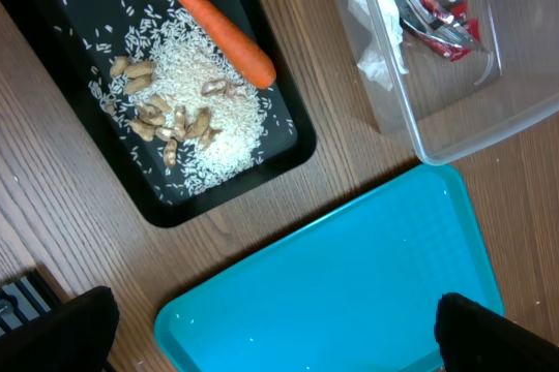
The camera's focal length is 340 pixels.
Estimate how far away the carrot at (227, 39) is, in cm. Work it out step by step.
Real size ≈ 2.4 cm
Opposite edges: (219, 48), (238, 29)
Size in pixels = √((238 − 219)² + (48 − 29)²) = 27 px
Depth = focal length × real size / size in pixels = 340 × 2.4 / 27 = 30.2 cm
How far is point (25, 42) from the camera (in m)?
0.296
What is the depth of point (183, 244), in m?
0.378
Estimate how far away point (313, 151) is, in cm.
34.3
